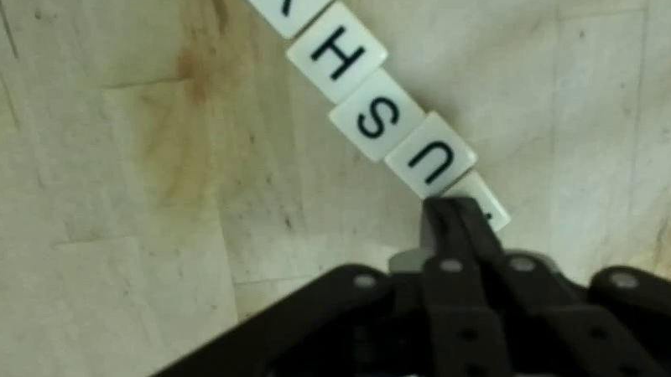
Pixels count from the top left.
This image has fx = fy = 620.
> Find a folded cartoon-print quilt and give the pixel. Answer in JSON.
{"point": null}
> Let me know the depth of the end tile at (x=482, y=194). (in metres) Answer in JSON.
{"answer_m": 0.171}
